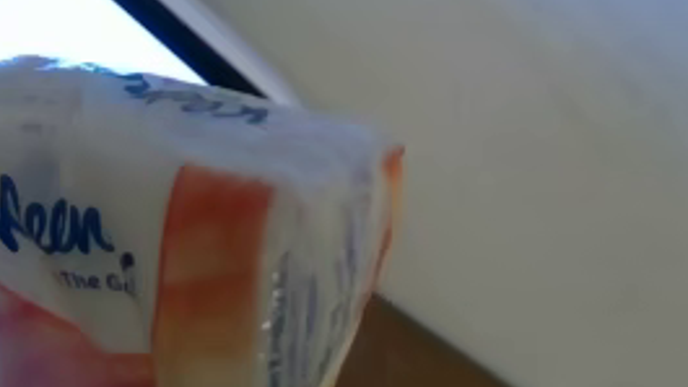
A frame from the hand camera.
> From the camera, how far is the spot at (118,128)?
(A) 7.5 centimeters
(B) 3.6 centimeters
(A) 7.5 centimeters
> From the camera, how far is the spot at (572,157)?
(A) 12.5 centimeters
(B) 22.5 centimeters
(C) 6.9 centimeters
(B) 22.5 centimeters
> From the camera, how far is the spot at (341,35)?
(A) 39.9 centimeters
(B) 21.1 centimeters
(B) 21.1 centimeters
> From the camera, how far is the spot at (297,74)?
(A) 40.5 centimeters
(B) 22.4 centimeters
(B) 22.4 centimeters
> From the camera, how far is the spot at (575,167)?
(A) 22.7 centimeters
(B) 41.2 centimeters
(A) 22.7 centimeters
> From the camera, how far is the spot at (128,146)?
(A) 5.0 centimeters
(B) 7.4 centimeters
(C) 3.4 centimeters
(D) 10.9 centimeters
(B) 7.4 centimeters
